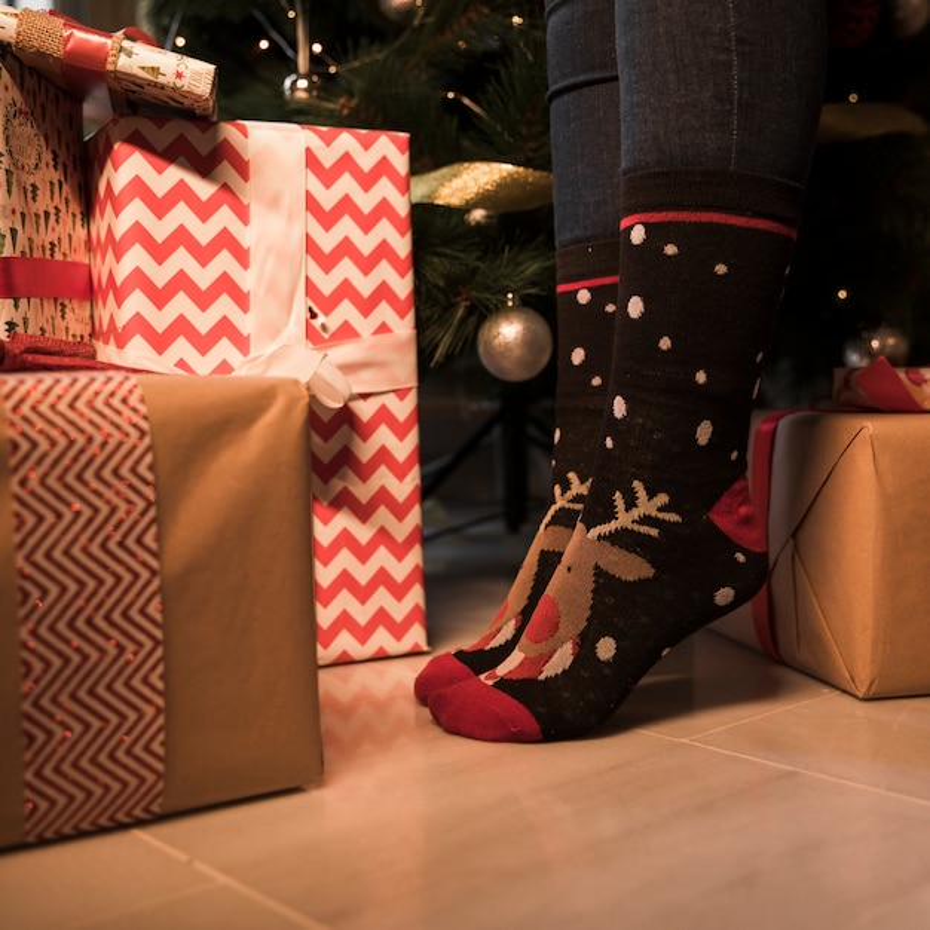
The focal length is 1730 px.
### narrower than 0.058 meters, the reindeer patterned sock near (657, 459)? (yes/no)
no

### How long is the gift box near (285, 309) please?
0.43 meters

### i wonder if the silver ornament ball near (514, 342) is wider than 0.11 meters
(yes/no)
no

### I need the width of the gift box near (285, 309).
0.24 meters

